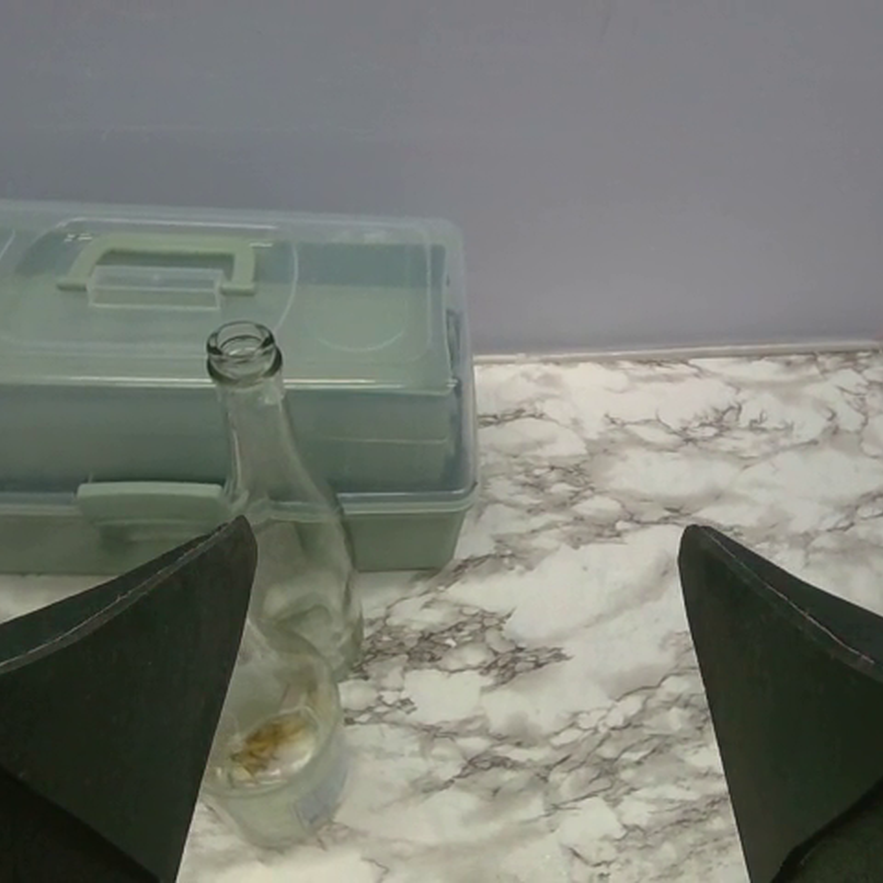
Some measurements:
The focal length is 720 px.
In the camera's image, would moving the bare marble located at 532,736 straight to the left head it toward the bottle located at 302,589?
yes
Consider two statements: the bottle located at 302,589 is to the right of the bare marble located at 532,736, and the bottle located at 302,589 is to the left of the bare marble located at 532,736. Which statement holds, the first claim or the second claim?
the second claim
